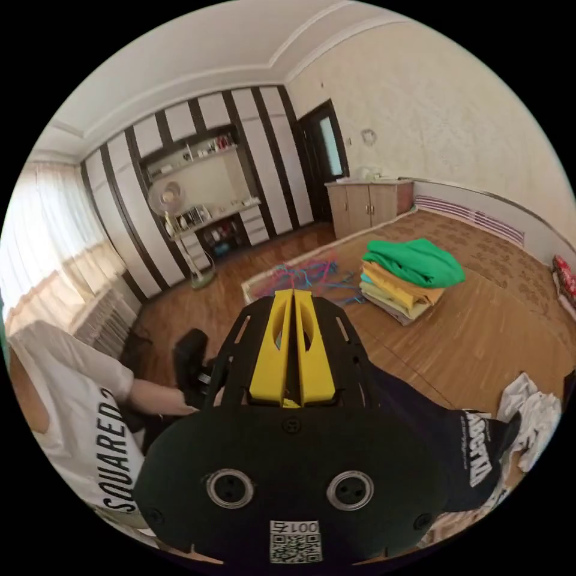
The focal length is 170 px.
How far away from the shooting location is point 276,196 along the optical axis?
269.1cm

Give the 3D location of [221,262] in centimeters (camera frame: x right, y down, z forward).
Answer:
(-122.7, -51.1, 282.4)

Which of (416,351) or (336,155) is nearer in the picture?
(416,351)

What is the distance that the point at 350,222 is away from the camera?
2.03m

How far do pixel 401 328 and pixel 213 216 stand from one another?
10.081ft

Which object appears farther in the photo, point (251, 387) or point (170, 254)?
point (170, 254)

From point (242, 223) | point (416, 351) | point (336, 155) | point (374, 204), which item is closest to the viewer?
point (416, 351)

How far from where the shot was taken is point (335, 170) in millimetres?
2225

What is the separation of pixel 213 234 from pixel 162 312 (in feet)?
5.00

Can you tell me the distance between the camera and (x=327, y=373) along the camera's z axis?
65 millimetres

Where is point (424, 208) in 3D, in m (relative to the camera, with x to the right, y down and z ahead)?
(1.426, -0.877, 1.314)

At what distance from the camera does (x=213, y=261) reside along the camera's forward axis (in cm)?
277.5

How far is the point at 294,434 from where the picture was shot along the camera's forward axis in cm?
4.1

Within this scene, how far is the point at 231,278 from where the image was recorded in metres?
2.33

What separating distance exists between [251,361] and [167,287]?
3369 millimetres

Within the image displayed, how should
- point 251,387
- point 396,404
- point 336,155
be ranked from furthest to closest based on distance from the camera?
point 336,155 → point 396,404 → point 251,387

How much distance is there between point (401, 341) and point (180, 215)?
118.78 inches

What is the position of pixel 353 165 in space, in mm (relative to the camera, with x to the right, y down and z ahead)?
(890, -1760, 1871)

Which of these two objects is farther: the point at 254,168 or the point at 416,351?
the point at 254,168

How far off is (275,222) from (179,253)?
1780 mm

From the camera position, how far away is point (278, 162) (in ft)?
7.86

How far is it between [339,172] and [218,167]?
79.83 inches

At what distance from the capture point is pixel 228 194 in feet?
8.58
